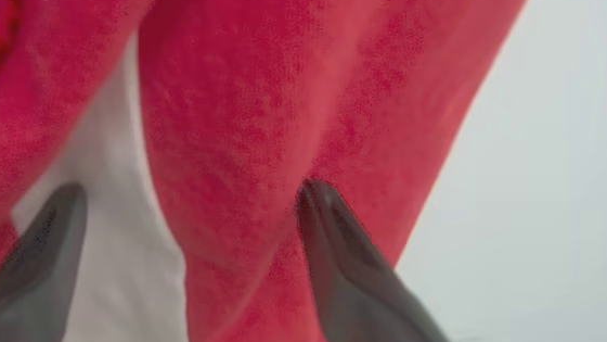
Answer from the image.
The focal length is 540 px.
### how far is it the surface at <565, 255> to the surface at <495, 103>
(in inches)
approx 7.2 in

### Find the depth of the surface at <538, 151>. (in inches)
It's about 26.2 in away.

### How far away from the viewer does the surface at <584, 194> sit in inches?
About 25.5 in.

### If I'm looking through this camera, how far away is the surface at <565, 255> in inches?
The camera is 26.2 in from the surface at <565, 255>.

